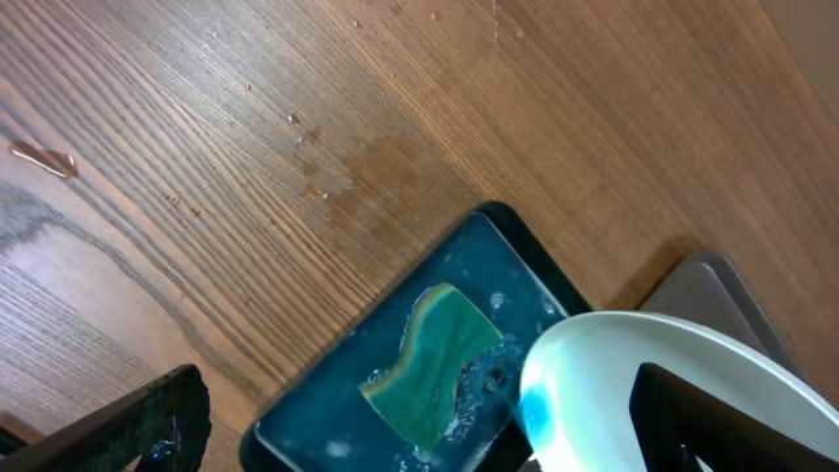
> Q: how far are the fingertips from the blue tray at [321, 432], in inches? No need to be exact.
11 in.
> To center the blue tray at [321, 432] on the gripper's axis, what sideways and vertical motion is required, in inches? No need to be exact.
3 in to the left, then 8 in down.
